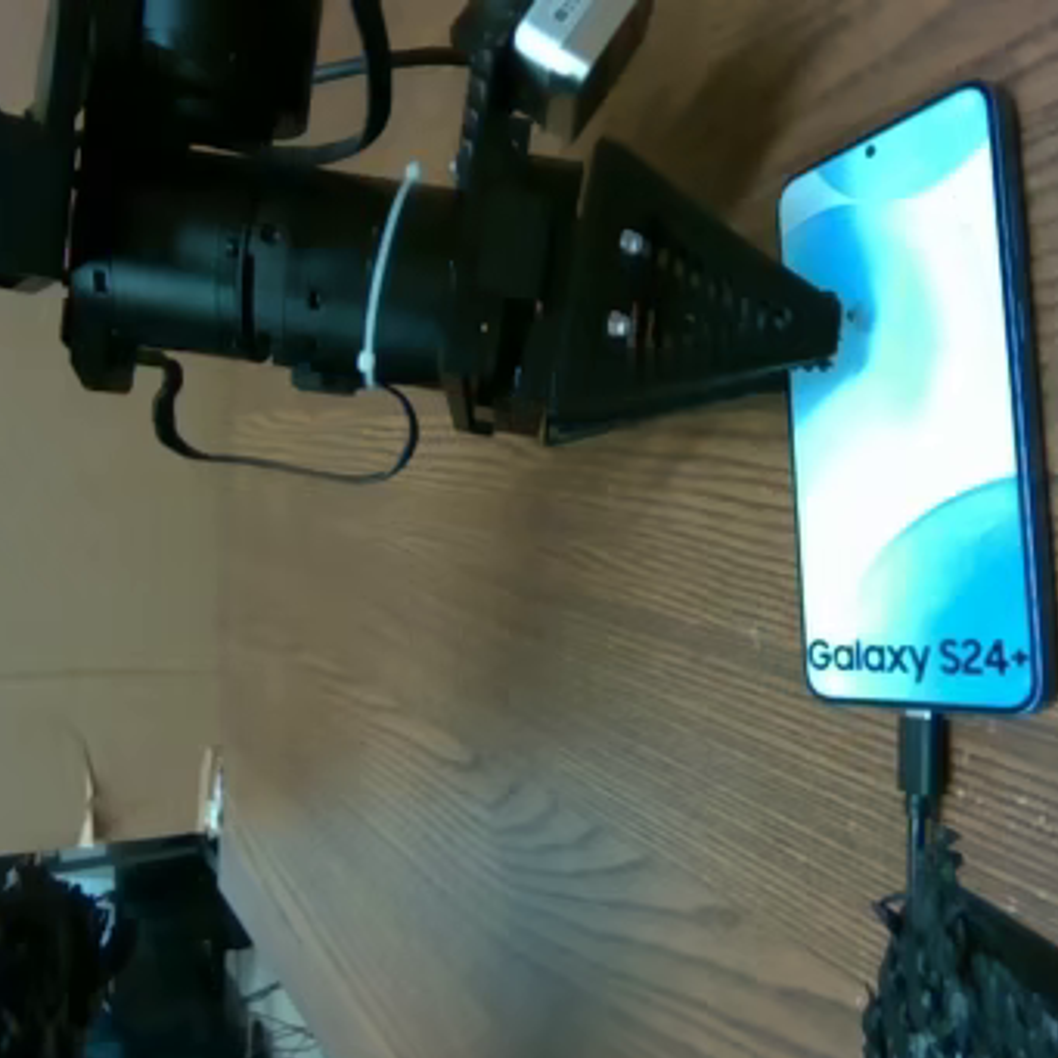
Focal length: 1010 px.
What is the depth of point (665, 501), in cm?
36.8
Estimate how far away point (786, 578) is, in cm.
31.7
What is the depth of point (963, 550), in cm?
25.4
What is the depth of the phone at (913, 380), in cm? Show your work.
Physical span: about 15.7 cm
Endpoints: (898, 123), (934, 709)
Span in pixels = sqrt((934 - 898)^2 + (709 - 123)^2) = 587 px
Distance = focal length * physical span / span in pixels = 1010 * 15.7 / 587 = 27.0 cm
